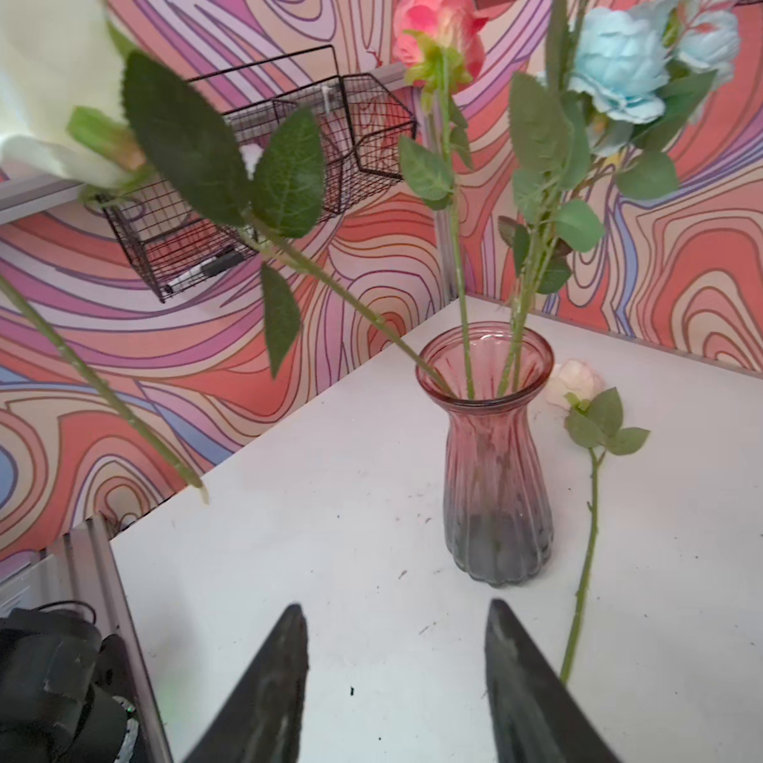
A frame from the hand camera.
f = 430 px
**How far away is the purple vase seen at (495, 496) from the hand's fingertips? Report lengths in cm. A rough figure will do. Spell it out.**
Twenty-six centimetres.

